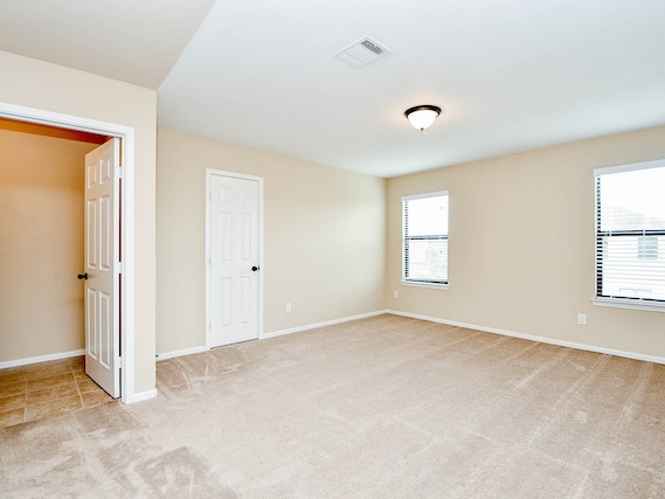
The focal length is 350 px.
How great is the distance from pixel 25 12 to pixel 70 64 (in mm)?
579

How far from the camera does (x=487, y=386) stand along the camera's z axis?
3.11 m

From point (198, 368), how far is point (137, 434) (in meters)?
1.25

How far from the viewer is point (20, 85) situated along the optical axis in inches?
92.8

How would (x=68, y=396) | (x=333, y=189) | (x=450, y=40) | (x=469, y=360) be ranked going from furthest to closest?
(x=333, y=189) > (x=469, y=360) > (x=68, y=396) > (x=450, y=40)

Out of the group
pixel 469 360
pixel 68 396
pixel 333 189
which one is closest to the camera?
pixel 68 396

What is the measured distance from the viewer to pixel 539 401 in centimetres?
280

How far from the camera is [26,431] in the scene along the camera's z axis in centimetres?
233

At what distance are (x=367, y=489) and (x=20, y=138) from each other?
4605mm

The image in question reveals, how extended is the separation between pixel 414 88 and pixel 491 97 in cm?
72

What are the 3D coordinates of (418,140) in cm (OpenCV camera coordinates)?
(105, -132, 421)

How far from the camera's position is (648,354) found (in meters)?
3.76

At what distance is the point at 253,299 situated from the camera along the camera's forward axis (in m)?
4.64

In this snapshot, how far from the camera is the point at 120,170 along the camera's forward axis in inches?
110

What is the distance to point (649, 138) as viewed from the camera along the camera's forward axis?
12.3 feet

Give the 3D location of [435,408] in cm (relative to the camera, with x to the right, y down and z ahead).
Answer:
(80, 124, 269)

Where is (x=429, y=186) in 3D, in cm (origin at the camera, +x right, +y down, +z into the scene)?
(162, -105, 578)

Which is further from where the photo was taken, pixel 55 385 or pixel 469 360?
pixel 469 360

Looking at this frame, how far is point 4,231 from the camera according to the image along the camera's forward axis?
3.56 metres

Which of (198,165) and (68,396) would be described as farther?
(198,165)

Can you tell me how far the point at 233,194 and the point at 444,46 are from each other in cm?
306

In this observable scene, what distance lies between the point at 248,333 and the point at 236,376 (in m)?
1.25

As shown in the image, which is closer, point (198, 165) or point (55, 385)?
point (55, 385)
